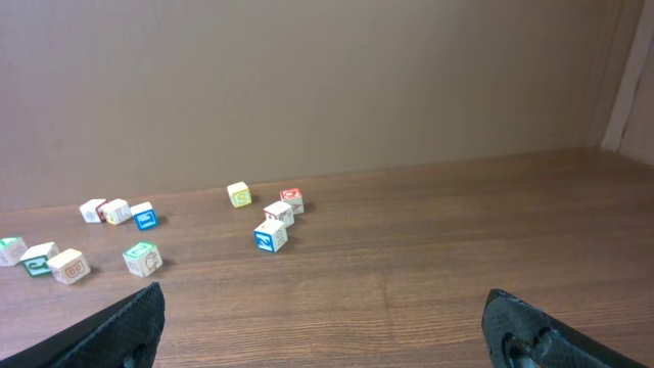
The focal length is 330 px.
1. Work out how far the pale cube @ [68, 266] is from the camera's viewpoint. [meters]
0.415
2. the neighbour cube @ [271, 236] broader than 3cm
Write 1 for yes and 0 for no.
1
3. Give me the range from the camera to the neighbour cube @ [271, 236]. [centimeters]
42.8
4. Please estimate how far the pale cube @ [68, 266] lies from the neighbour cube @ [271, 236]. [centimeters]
25.8
